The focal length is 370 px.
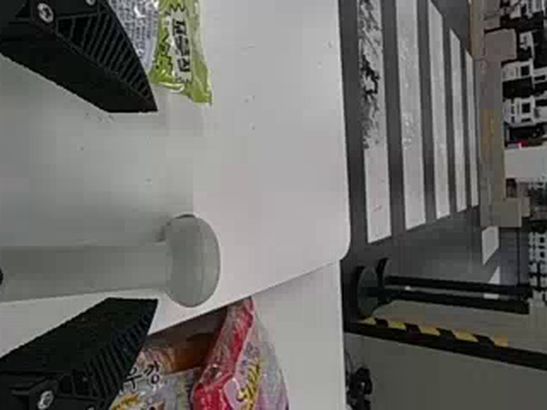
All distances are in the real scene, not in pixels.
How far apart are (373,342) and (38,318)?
2325mm

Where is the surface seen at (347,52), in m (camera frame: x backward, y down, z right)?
(-2.242, -0.935, 0.455)

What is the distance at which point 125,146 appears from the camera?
295 mm

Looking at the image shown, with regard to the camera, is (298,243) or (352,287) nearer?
(298,243)

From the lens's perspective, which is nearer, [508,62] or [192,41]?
[192,41]

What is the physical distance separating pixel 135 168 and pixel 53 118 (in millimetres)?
67

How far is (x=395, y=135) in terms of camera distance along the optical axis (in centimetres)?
284.8

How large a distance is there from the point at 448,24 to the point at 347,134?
3153 mm

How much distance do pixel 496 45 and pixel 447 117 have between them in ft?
8.300

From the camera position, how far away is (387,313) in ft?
7.734

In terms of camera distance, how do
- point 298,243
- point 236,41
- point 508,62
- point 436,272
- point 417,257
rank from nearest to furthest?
point 236,41 → point 298,243 → point 417,257 → point 436,272 → point 508,62

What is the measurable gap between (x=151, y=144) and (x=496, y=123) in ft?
24.562

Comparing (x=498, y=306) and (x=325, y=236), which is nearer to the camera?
(x=325, y=236)

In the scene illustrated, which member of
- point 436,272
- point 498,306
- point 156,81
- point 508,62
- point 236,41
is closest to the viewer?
point 156,81

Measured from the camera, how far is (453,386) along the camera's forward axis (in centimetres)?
199.4

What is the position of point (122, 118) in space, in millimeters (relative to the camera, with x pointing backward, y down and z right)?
(-294, -68, -118)

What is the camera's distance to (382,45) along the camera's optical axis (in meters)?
2.671

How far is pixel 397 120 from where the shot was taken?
2900 mm

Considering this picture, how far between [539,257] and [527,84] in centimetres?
759.3

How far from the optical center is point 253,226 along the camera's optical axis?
41.1cm

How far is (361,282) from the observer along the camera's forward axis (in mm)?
2251

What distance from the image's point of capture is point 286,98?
0.460 m

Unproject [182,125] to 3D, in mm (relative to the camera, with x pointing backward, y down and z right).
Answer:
(-337, -72, -82)
